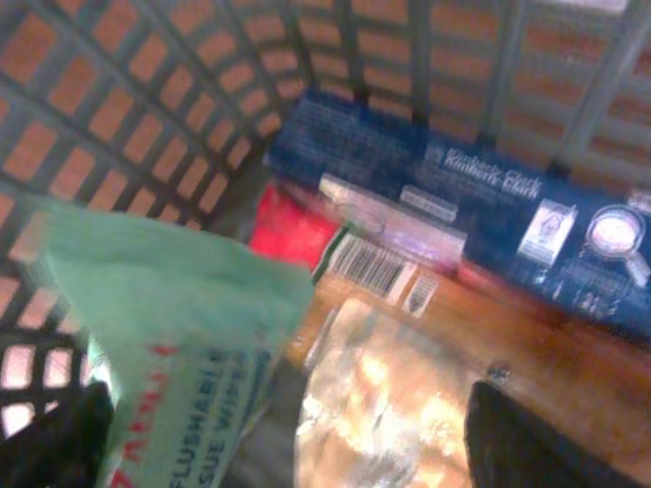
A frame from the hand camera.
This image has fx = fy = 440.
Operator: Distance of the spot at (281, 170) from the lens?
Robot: Approximately 22.1 centimetres.
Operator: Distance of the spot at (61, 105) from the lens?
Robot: Approximately 18.8 centimetres.
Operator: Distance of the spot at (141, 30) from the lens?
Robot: Approximately 20.3 centimetres.
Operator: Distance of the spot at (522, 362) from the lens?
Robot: Approximately 21.1 centimetres.
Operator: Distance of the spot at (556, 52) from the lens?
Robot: Approximately 16.1 centimetres.
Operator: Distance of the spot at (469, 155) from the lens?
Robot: Approximately 19.8 centimetres.
